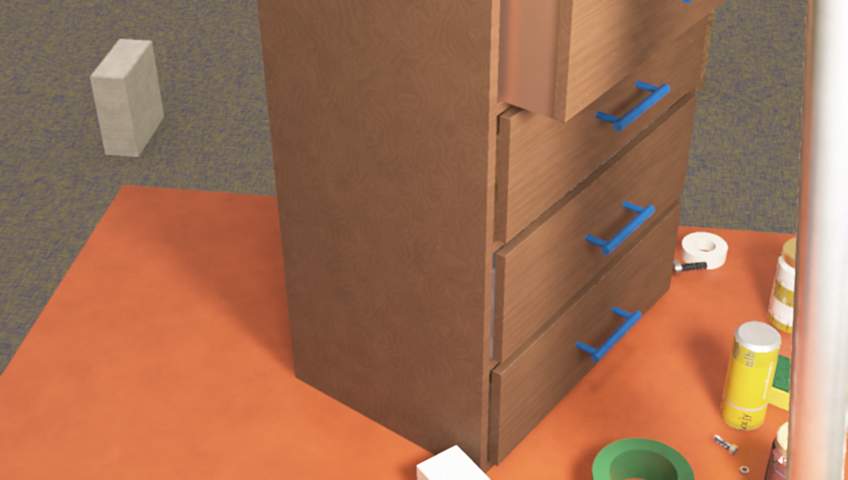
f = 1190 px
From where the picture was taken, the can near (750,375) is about 1.38 m away.
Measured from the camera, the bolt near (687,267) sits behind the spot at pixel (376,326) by 0.32 m.
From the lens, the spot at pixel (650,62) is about 1.31 m away.
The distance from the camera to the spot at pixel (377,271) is 1.31 m.
